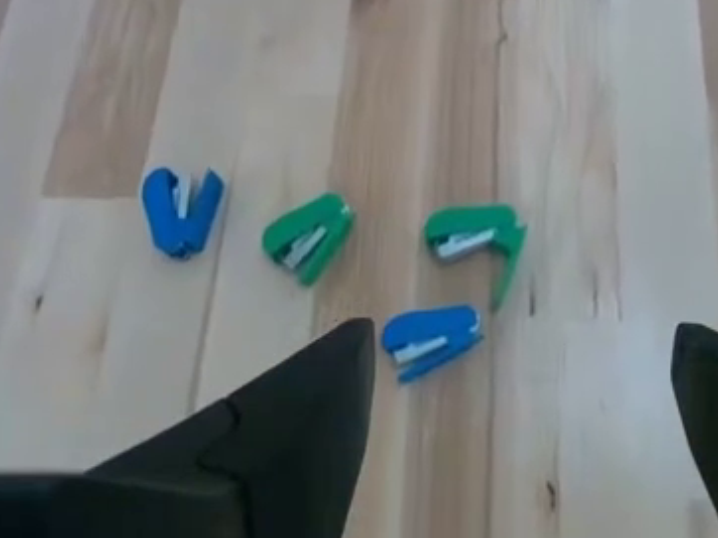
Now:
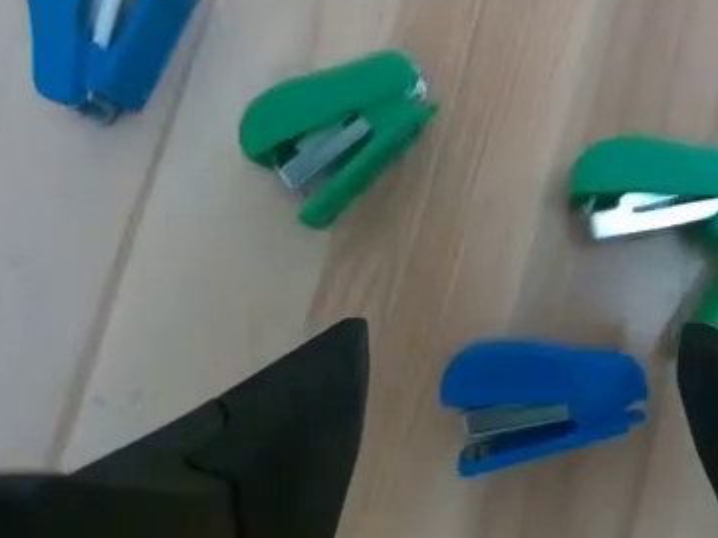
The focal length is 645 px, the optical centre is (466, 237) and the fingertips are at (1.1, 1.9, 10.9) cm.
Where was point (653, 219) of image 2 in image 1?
[466, 243]
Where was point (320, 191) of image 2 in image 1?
[306, 266]
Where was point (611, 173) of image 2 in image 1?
[442, 226]
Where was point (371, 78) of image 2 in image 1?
[322, 207]
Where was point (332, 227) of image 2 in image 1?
[315, 284]
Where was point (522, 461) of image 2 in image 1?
[429, 366]
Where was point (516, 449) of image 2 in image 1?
[426, 364]
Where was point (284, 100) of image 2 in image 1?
[282, 224]
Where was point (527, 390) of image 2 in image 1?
[424, 333]
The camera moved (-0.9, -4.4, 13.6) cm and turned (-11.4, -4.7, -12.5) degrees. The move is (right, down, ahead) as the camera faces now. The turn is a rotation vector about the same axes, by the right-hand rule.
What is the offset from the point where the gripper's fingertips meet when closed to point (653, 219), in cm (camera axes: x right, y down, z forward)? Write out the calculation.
In image 1: (466, 243)
Lens distortion: small
Corrected for the turn = (466, 243) rotated by (11.4, 4.7, 12.5) degrees = (532, 120)
Disparity in x = 532 - 653 = -121 px
Pixels from centre = 532 - 466 = 66 px
Depth = (focal length × move right - pixels from centre × move ahead) / disparity = (645 × (-0.9) - 66 × 13.6) / (-121) = (-580.5 - 897.6) / (-121) = -1478.1 / (-121) = 12.2 cm
Right of the camera = (x - centre x) × depth / focal length = (653 - 466) × 12.2 / 645 = 3.5 cm
Down from the camera = (y - centre y) × depth / focal length = (219 - 237) × 12.2 / 645 = -0.3 cm
Offset = (right, down, depth) - fingertips = (3.5, -0.3, 12.2) - (1.1, 1.9, 10.9) = (2.4, -2.2, 1.3) cm
Would closing now pinch that exact spot? no
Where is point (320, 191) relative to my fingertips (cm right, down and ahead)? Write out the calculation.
In image 1: (306, 266)
Lens distortion: small
Corrected for the turn = (306, 266) rotated by (11.4, 4.7, 12.5) degrees = (370, 109)
Disparity in y = 109 - 191 = -82 px
Pixels from centre = 109 - 237 = -128 px
Depth = (focal length × move down - pixels from centre × move ahead) / disparity = (645 × (-4.4) - (-128) × 13.6) / (-82) = (-2838 - (-1740.8)) / (-82) = -1097.2 / (-82) = 13.4 cm
Right of the camera = (x - centre x) × depth / focal length = (320 - 466) × 13.4 / 645 = -3.0 cm
Down from the camera = (y - centre y) × depth / focal length = (191 - 237) × 13.4 / 645 = -1.0 cm
Offset = (right, down, depth) - fingertips = (-3.0, -1.0, 13.4) - (1.1, 1.9, 10.9) = (-4.1, -2.9, 2.5) cm
Would closing now pinch that exact spot? no
